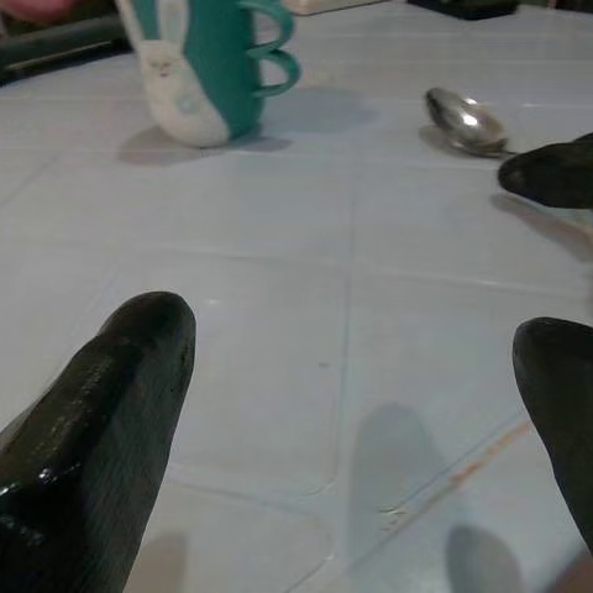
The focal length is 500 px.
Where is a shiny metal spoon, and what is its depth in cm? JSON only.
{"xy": [471, 129], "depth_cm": 30.1}
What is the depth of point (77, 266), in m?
0.242
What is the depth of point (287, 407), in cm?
16.9
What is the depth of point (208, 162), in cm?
32.2
